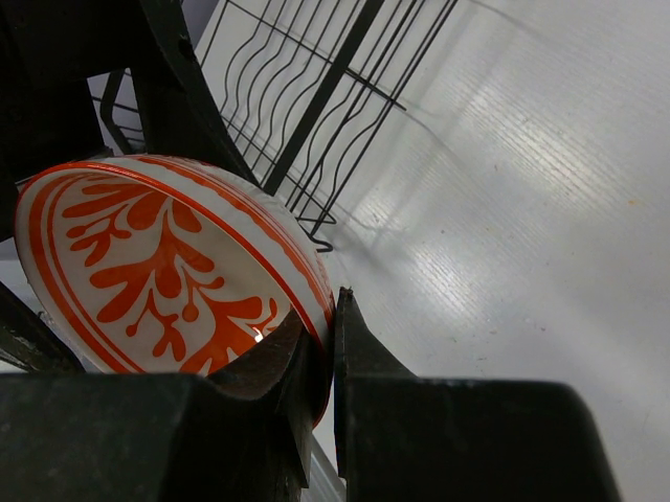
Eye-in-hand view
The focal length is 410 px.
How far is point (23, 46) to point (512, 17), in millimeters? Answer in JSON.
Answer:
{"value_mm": 370}
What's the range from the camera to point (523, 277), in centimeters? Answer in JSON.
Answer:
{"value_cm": 35.5}
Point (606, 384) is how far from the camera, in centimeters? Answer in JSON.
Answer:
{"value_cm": 31.8}
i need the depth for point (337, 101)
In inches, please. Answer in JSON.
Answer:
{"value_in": 18.6}
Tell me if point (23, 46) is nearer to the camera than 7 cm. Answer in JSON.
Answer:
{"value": false}
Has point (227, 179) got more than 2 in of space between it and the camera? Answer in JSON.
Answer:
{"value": true}
